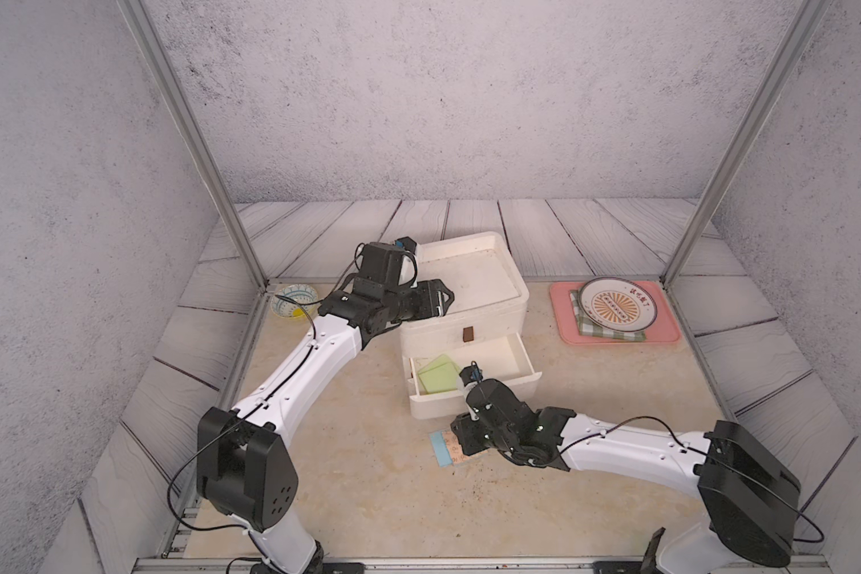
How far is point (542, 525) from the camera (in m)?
0.813
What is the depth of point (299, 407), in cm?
49.8
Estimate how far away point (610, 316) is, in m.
1.128
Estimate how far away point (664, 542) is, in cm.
63.5
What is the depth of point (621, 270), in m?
1.266
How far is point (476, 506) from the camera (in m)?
0.840
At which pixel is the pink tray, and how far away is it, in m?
(665, 328), 1.112 m
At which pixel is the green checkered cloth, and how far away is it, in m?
(586, 327), 1.104 m
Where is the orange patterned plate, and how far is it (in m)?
(621, 304), 1.160 m
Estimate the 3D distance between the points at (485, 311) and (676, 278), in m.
0.724
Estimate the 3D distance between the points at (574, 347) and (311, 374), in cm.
75.2
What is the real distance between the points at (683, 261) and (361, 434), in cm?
97.2
